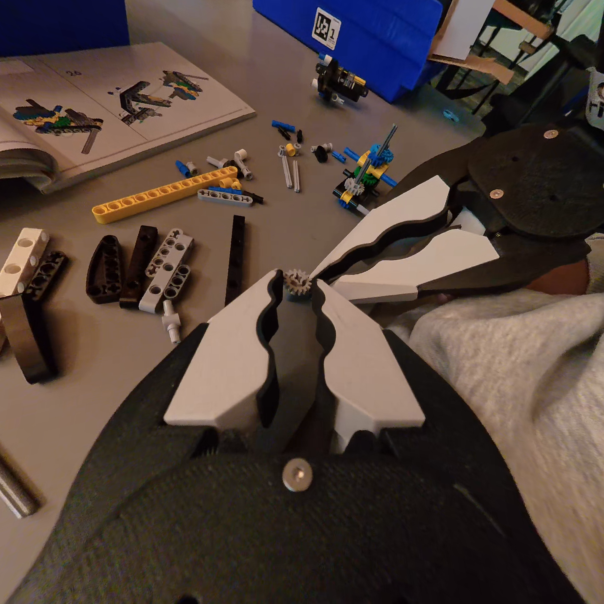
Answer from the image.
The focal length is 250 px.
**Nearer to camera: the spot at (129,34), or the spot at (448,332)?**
the spot at (448,332)

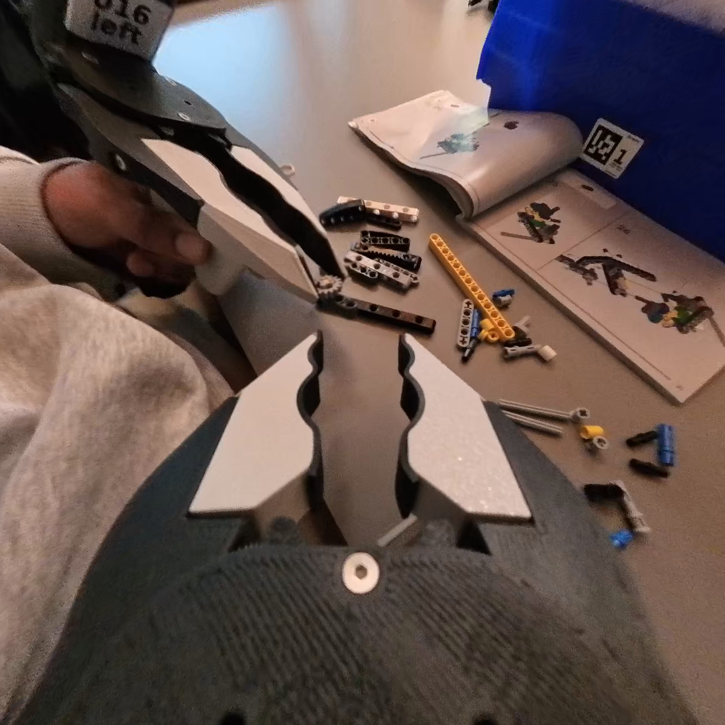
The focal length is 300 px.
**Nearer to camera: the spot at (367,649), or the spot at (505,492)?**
the spot at (367,649)

